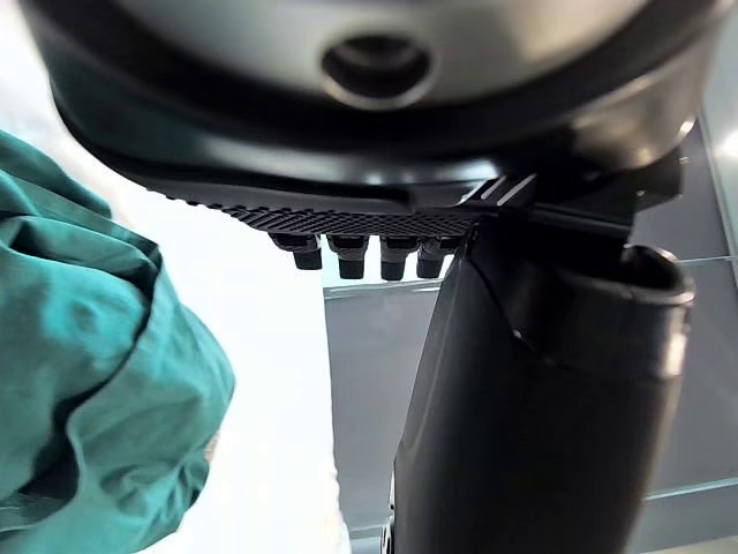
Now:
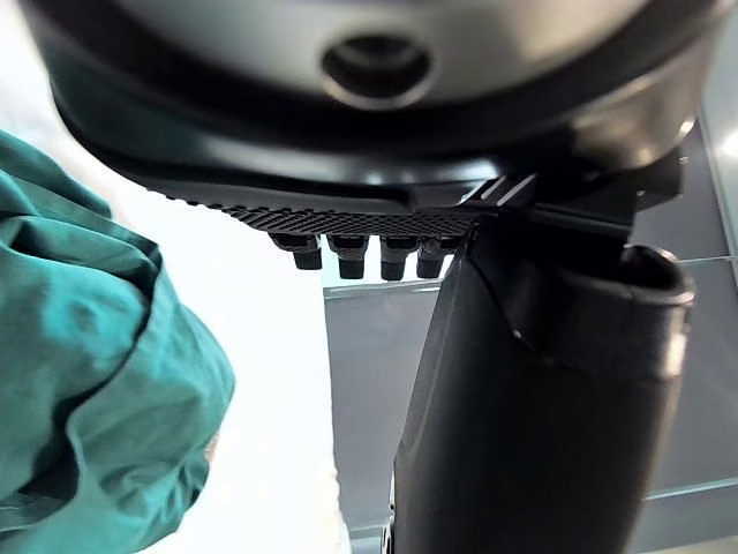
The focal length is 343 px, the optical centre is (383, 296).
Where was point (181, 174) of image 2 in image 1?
on the gripper
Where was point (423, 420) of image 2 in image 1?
on the gripper
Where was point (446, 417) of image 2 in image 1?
on the gripper
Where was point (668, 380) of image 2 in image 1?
on the gripper
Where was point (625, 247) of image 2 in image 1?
on the gripper
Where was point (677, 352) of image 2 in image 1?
on the gripper
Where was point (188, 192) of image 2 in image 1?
on the gripper
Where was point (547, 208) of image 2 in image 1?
on the gripper
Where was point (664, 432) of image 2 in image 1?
on the gripper
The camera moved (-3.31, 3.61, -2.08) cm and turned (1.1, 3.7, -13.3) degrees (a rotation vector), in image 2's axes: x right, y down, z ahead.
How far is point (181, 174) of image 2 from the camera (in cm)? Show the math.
Match in image 1: it moves with the camera, so can't triangulate
Estimated depth ≈ 5.6 cm
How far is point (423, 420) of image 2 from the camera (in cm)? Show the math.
Match in image 1: it moves with the camera, so can't triangulate
Estimated depth ≈ 6.7 cm
